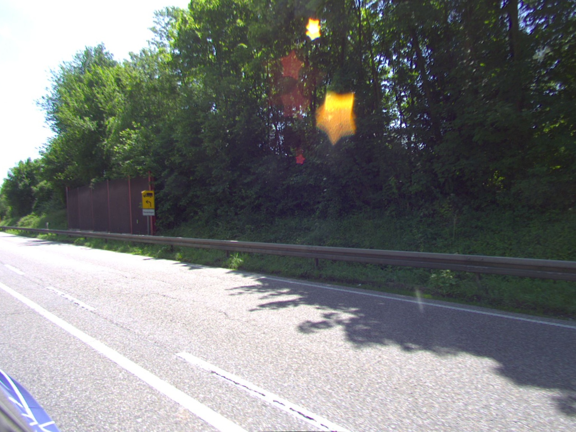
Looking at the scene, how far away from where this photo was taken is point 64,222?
36.4m

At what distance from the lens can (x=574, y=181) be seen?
358 inches

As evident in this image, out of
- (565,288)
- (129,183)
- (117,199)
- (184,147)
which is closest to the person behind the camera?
(565,288)

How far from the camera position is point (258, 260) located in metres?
11.6

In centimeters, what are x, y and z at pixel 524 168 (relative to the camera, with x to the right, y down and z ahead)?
(670, -130, 991)

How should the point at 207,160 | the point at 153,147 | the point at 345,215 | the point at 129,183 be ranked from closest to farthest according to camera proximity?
the point at 345,215, the point at 207,160, the point at 153,147, the point at 129,183

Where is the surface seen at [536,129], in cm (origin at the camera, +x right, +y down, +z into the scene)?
(691, -233, 970)

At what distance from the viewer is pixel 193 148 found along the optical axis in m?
17.7

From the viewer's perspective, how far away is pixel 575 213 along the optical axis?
28.8ft

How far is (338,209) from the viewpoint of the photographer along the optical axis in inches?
527

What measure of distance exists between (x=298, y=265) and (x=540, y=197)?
7.14 m

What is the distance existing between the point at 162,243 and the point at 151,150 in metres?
8.59

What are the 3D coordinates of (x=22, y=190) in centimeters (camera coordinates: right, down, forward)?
(-4381, -415, 6109)

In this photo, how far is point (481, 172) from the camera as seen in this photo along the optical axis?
10302mm

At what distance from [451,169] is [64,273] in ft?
39.1

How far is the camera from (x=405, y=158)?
12286 mm

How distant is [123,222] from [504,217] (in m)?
21.6

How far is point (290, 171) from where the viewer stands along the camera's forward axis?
16270 millimetres

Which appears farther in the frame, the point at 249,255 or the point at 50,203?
the point at 50,203

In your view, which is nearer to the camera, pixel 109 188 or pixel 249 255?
pixel 249 255

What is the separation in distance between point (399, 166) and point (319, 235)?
144 inches

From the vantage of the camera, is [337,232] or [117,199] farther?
[117,199]

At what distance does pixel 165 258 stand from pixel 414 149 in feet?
33.7
